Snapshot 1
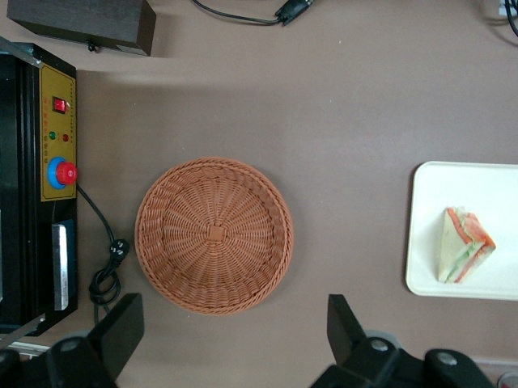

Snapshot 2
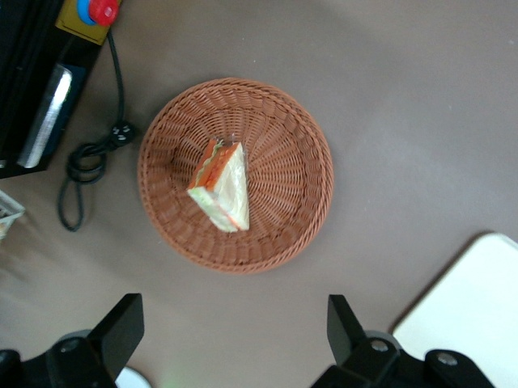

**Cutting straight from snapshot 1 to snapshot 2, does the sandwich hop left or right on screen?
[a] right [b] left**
[b] left

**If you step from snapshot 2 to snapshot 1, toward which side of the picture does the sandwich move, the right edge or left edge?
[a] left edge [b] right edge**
[b] right edge

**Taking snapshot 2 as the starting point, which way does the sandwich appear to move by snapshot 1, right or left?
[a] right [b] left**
[a] right

